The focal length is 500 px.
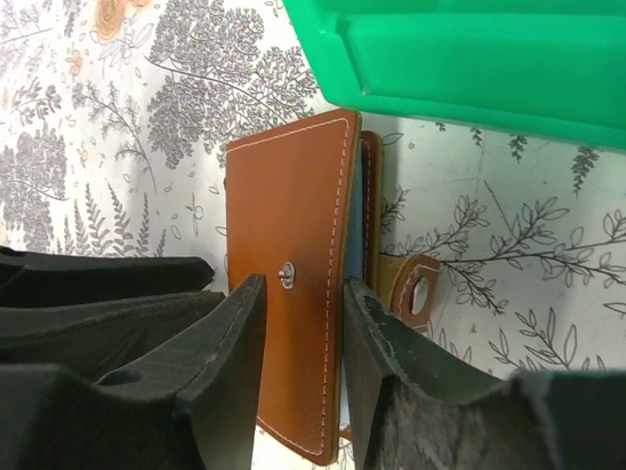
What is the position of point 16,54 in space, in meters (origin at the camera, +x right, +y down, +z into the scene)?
(-0.251, -0.153, 0.408)

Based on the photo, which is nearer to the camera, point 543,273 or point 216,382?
point 216,382

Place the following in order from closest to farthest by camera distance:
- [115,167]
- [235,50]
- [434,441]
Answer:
1. [434,441]
2. [235,50]
3. [115,167]

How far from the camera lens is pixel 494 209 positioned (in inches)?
5.59

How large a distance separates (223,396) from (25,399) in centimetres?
4.7

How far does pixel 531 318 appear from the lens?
0.443 ft

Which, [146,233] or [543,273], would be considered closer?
[543,273]

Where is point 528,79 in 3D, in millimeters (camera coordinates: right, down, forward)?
(43, -31, 98)

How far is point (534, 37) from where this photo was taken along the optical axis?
0.303 ft

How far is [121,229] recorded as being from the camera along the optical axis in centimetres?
28.3

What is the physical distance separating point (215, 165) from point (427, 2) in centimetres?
11.9

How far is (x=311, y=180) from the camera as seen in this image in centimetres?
15.2

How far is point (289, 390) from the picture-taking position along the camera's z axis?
6.07 inches

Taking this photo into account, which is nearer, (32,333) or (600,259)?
(600,259)

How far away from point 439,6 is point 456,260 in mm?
78

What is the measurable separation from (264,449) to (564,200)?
0.149 m

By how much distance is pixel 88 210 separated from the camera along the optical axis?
31.2cm

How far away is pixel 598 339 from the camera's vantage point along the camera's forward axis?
4.90 inches

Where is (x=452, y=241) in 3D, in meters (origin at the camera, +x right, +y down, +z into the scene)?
(0.042, 0.002, 0.150)

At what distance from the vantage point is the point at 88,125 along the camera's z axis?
314 mm

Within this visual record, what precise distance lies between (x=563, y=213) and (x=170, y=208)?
0.602ft

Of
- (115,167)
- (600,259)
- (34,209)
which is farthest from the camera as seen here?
(34,209)

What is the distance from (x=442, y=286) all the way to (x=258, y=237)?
6.4 centimetres
